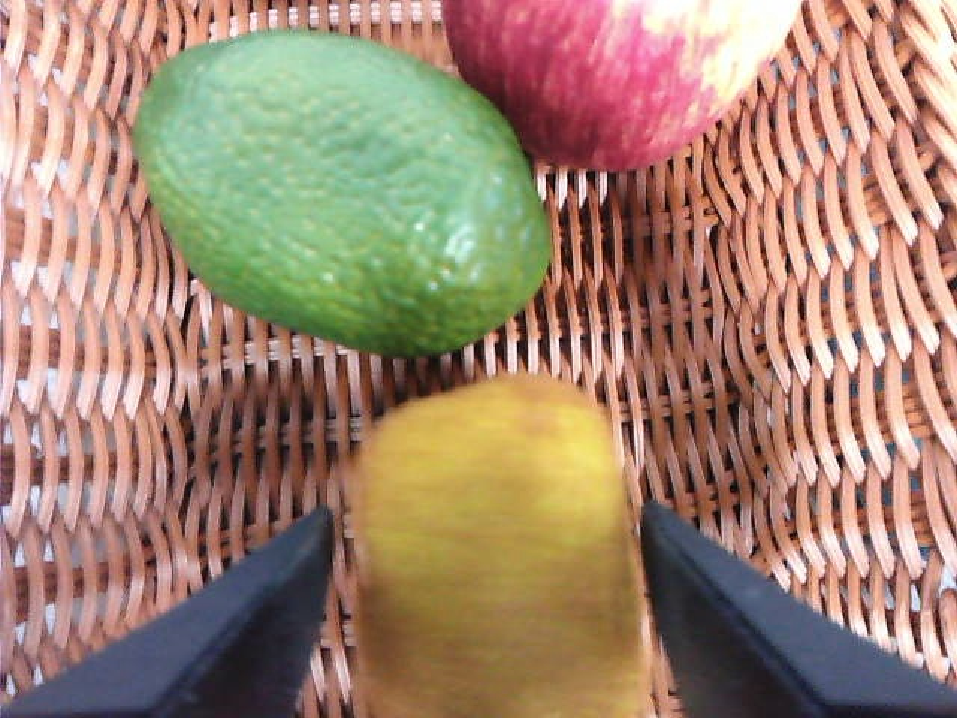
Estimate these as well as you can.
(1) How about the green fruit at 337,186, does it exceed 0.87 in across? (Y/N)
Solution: Y
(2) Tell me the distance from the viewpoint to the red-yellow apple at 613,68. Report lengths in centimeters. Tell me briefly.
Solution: The depth of the red-yellow apple at 613,68 is 11.9 cm.
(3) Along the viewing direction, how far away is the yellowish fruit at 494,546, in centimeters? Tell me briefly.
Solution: The depth of the yellowish fruit at 494,546 is 10.9 cm.
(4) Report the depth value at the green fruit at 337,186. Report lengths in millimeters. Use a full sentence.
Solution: Seen from the camera, the green fruit at 337,186 lies at a depth of 116 mm.
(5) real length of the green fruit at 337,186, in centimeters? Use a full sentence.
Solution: In real life, the green fruit at 337,186 is about 8.2 cm long.
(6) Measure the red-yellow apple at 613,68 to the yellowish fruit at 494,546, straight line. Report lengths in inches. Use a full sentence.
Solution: Going straight from the red-yellow apple at 613,68 to the yellowish fruit at 494,546 covers 3.3 in.
